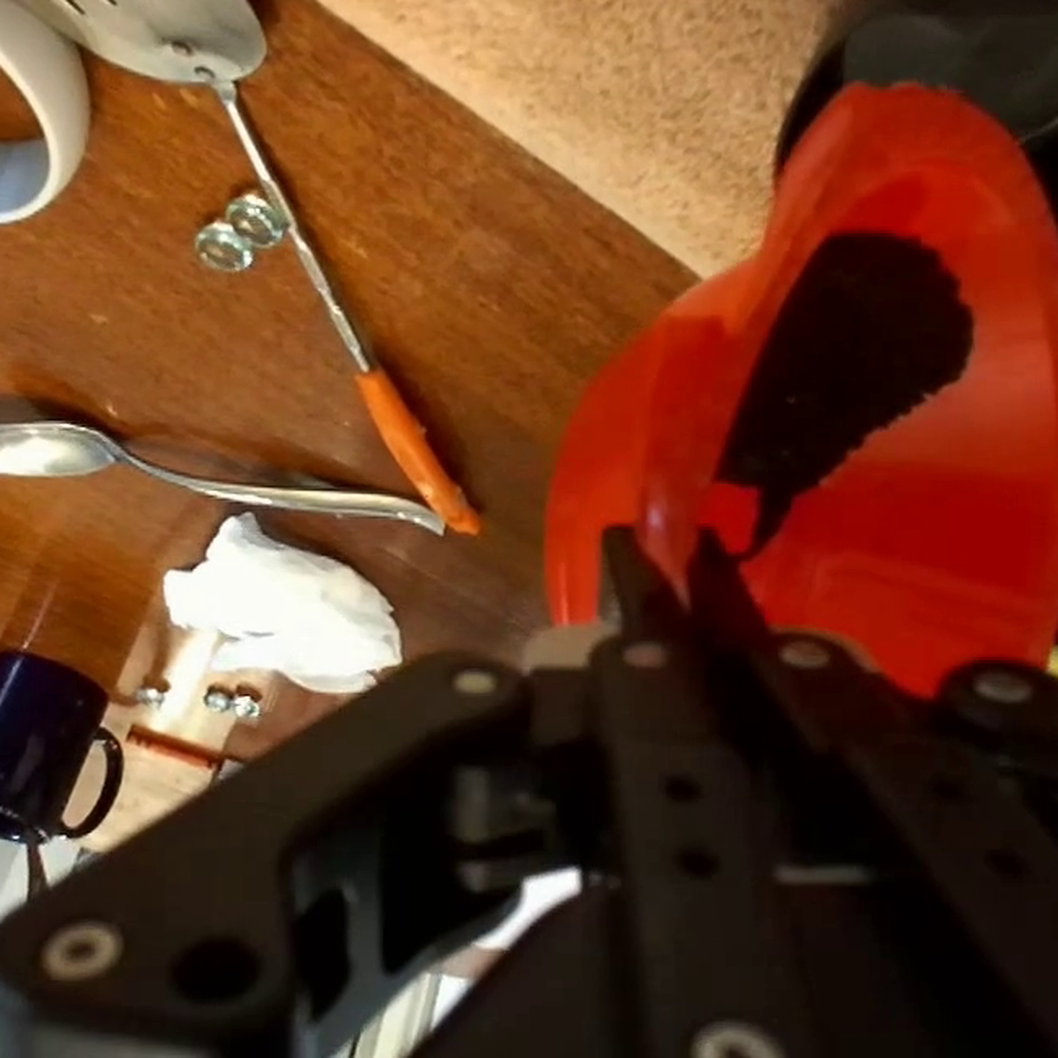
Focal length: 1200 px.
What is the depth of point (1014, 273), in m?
0.201
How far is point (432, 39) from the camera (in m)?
0.306
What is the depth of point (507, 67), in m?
0.307
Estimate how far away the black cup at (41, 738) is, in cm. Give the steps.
Real size ≈ 11.3 cm
Edges: (0, 836), (71, 668)
Apparent size = √((71 − 0)² + (836 − 668)²) = 182 px
Depth = focal length × real size / apparent size = 1200 × 11.3 / 182 = 74.5 cm
